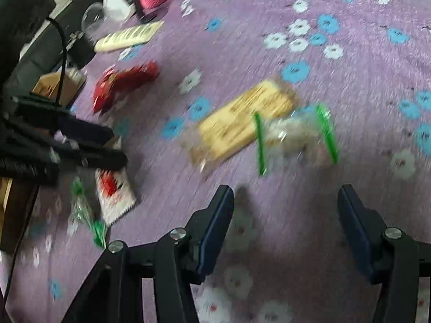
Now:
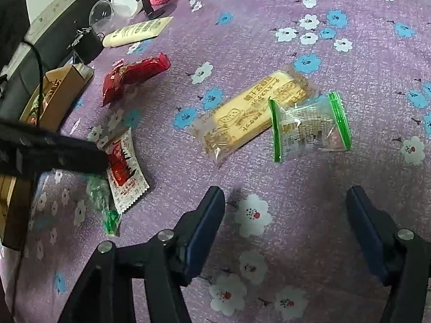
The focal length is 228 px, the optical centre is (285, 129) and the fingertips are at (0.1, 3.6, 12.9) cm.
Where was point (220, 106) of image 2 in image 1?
[207, 117]
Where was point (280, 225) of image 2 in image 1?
[265, 240]
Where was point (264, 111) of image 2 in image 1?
[249, 124]
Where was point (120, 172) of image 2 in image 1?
[109, 183]
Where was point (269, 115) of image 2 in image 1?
[254, 128]
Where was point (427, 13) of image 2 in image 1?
[422, 17]
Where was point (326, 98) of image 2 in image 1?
[313, 111]
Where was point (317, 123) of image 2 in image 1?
[302, 137]
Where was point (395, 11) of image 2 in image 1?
[389, 15]
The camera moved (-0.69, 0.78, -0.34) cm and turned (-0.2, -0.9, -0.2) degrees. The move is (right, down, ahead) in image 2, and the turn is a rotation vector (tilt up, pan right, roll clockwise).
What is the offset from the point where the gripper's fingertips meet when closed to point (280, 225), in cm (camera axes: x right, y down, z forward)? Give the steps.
Match in image 1: (265, 240)
Lens distortion: too large to triangulate
Estimated depth ≈ 11.8 cm
Right of the camera ≈ -0.3 cm
Down from the camera ≈ 5.3 cm
Offset = (right, down, depth) - fingertips = (-0.3, 5.3, 11.8) - (0.1, 3.6, 12.9) = (-0.4, 1.7, -1.1) cm
If I closed now, would that point be between the fingertips? maybe
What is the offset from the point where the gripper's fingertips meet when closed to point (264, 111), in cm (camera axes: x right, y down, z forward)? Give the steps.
Match in image 1: (249, 124)
Lens distortion: small
Without the rotation = (249, 124) rotated by (0.2, 0.9, 0.2) degrees = (253, 123)
Parallax in y = 123 - 111 = 12 px
Pixels from centre = 123 - 129 = -6 px
Depth = (focal length * move down - pixels from centre * move ahead) / parallax = (228 * 0.78 - (-6) * (-0.34)) / 12 = (177.84 - 2.04) / 12 = 175.8 / 12 = 14.7 cm
Right of the camera = (x - centre x) * depth / focal length = (264 - 285) * 14.7 / 228 = -1.4 cm
Down from the camera = (y - centre y) * depth / focal length = (111 - 129) * 14.7 / 228 = -1.2 cm
Offset = (right, down, depth) - fingertips = (-1.4, -1.2, 14.7) - (0.1, 3.6, 12.9) = (-1.5, -4.8, 1.8) cm
If I closed now, would that point be between the fingertips? no
